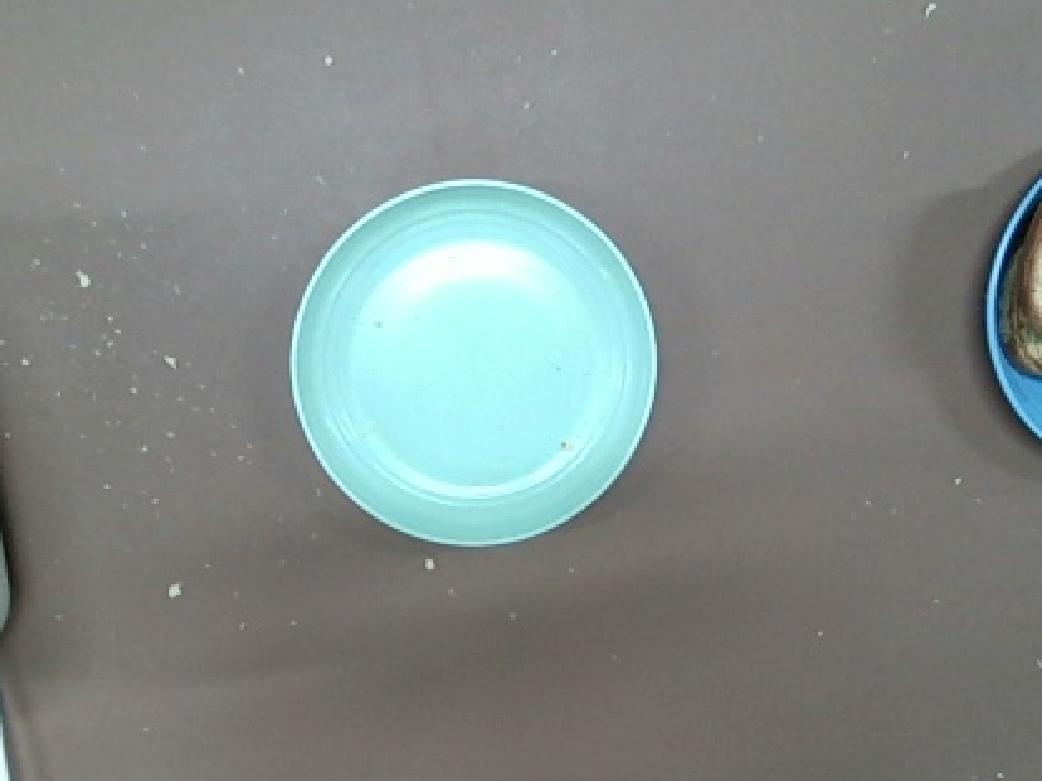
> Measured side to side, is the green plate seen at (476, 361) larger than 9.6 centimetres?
Yes.
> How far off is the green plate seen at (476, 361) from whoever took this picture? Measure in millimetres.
547 millimetres.
